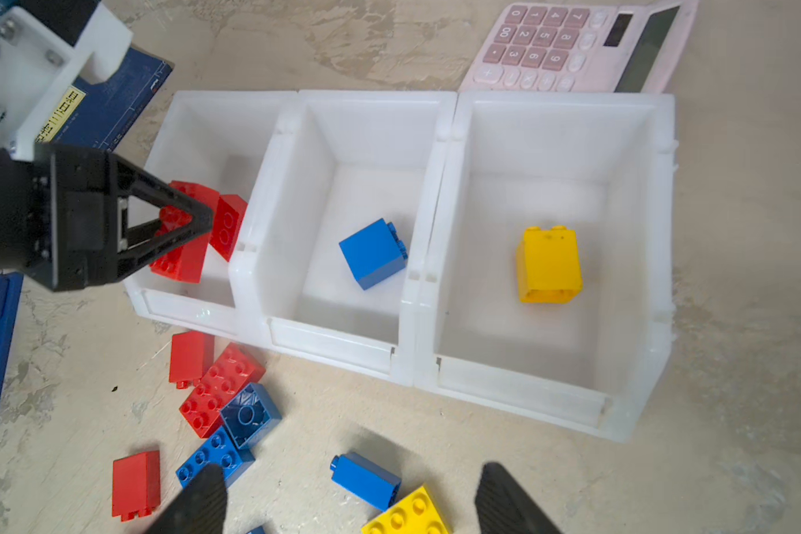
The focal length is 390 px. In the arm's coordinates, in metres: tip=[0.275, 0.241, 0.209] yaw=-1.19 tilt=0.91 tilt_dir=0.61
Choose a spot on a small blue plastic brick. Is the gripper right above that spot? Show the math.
Small blue plastic brick: at (375, 253)
Going straight down, the gripper lands at: (427, 463)
Error right in the image ≈ -0.022 m
Error up in the image ≈ 0.133 m
Image right, in the arm's axes = (cos(yaw), sin(yaw)) = (cos(-1.19), sin(-1.19)) = (0.372, -0.928)
Image up, in the arm's axes = (-sin(yaw), cos(yaw)) = (0.928, 0.372)
Move = error right × image right + error up × image up = -0.022 × (0.372, -0.928) + 0.133 × (0.928, 0.372) = (0.115, 0.070) m
Goal = tip + move = (0.275, 0.241) + (0.115, 0.070) = (0.390, 0.311) m
Distance to move = √(0.115² + 0.070²) = 0.135 m
Lined up (within 0.02 m)? 0.135 ≥ 0.02, so no
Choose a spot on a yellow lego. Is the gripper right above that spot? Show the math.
Yellow lego: at (548, 262)
Going straight down, the gripper lands at: (427, 463)
Error right in the image ≈ 0.092 m
Error up in the image ≈ 0.111 m
Image right, in the arm's axes = (cos(yaw), sin(yaw)) = (cos(-1.19), sin(-1.19)) = (0.372, -0.928)
Image up, in the arm's axes = (-sin(yaw), cos(yaw)) = (0.928, 0.372)
Move = error right × image right + error up × image up = 0.092 × (0.372, -0.928) + 0.111 × (0.928, 0.372) = (0.137, -0.044) m
Goal = tip + move = (0.275, 0.241) + (0.137, -0.044) = (0.412, 0.197) m
Distance to move = √(0.137² + (-0.044)²) = 0.144 m
Lined up (within 0.02 m)? 0.144 ≥ 0.02, so no
